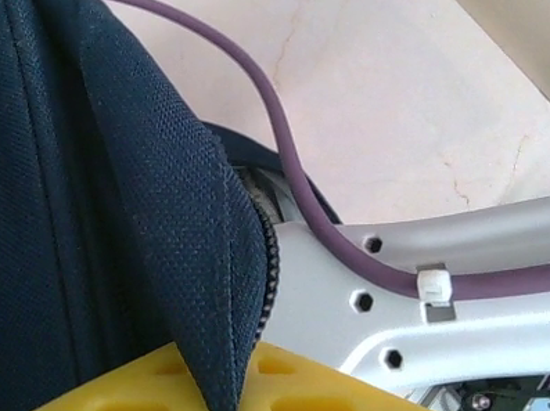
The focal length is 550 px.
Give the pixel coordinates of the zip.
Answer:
[273, 263]

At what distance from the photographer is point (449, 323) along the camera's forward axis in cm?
16.1

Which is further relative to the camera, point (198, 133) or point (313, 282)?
point (313, 282)

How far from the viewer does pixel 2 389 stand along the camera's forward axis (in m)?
0.113

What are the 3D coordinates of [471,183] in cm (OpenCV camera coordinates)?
(19.8, -2.3, 57.3)

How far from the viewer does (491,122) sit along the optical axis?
2.004ft

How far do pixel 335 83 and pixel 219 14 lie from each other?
0.135 metres

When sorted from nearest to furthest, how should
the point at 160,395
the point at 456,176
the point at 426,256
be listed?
the point at 160,395 < the point at 426,256 < the point at 456,176

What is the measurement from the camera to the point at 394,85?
1.892 ft

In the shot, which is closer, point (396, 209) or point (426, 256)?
point (426, 256)

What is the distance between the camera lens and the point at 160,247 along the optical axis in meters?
0.080

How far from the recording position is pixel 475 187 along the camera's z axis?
22.61 inches

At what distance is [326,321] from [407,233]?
0.037m

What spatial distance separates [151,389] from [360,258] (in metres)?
0.106

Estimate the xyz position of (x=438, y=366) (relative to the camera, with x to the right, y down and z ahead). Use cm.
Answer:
(4.6, 4.6, 16.4)

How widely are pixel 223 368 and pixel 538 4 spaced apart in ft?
2.349

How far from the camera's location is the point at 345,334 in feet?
0.554

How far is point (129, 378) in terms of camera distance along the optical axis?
7.6cm
